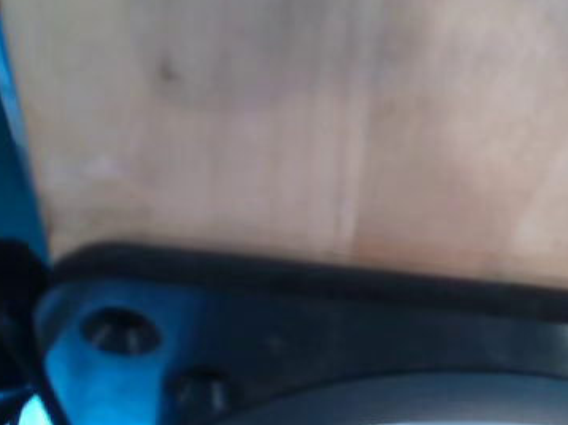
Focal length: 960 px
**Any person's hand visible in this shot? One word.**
No

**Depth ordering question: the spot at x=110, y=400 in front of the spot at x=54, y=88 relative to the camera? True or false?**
false

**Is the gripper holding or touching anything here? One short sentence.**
I can't see it holding or touching anything in this frame.

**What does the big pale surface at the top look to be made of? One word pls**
Wood

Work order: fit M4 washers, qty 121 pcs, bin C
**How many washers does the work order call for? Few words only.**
121 pcs

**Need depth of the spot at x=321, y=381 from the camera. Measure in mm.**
148 millimetres

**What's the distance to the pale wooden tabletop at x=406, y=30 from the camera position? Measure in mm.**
107 millimetres

